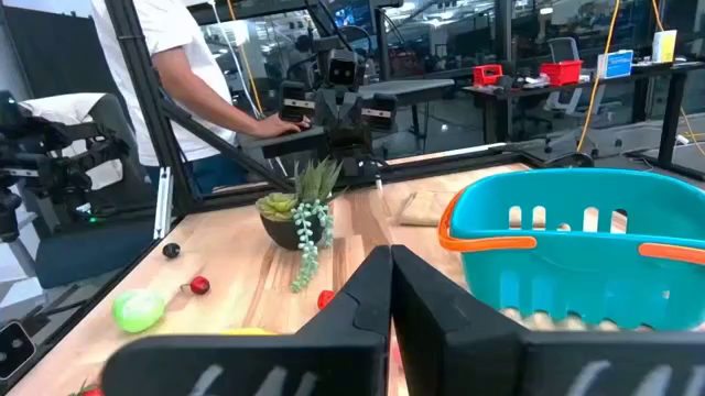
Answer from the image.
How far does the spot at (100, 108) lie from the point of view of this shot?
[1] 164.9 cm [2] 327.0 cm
1
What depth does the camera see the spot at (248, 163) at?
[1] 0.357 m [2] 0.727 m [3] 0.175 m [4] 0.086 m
2
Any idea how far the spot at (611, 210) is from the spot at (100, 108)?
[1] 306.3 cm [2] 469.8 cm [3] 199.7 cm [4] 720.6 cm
3
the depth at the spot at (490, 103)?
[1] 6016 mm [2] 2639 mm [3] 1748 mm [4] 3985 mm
2
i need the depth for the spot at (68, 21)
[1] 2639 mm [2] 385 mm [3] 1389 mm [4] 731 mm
1
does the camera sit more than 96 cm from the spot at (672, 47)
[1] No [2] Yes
2
